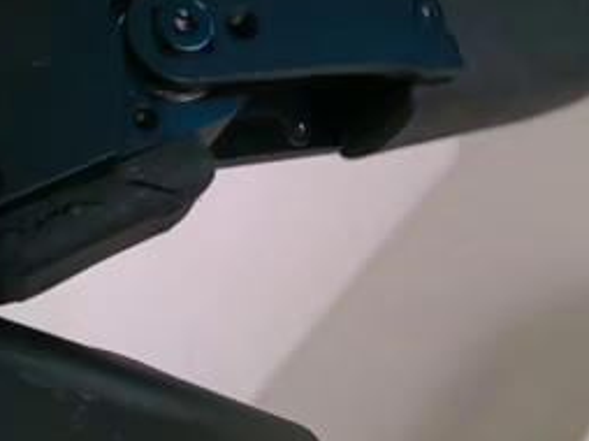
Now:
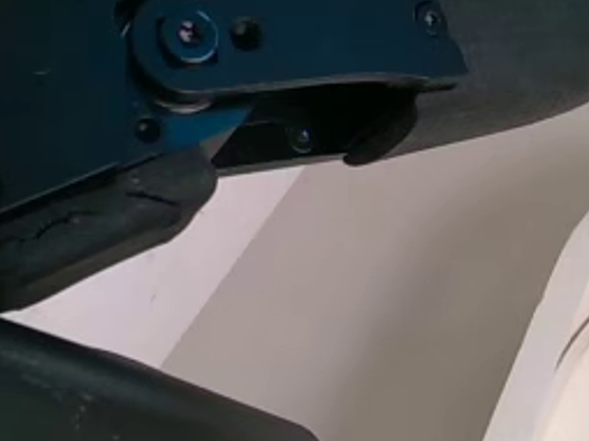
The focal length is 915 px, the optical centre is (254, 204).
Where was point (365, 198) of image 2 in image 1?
[411, 308]
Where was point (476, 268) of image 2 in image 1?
[522, 390]
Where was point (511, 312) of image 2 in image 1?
[556, 440]
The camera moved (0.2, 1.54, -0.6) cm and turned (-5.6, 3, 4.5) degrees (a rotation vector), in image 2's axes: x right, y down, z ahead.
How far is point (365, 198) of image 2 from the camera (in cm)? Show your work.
Match in image 1: (411, 308)
Lens distortion: small
Without the rotation = (411, 308) rotated by (5.6, -3, -4.5) degrees = (365, 207)
Disparity in y = 207 - 198 = 9 px, too small to triangulate
Estimated depth ≈ 140.3 cm
